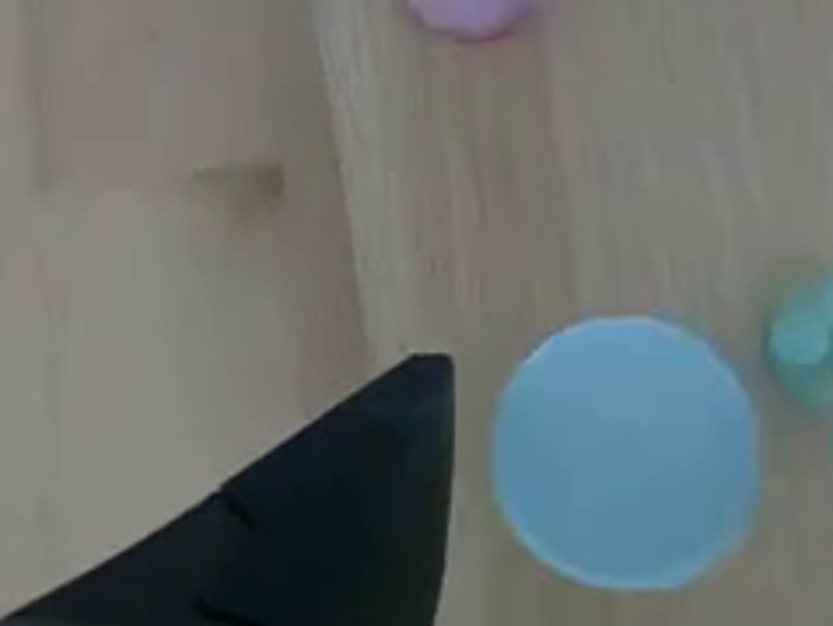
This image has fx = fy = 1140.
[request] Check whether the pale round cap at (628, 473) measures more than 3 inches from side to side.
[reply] No.
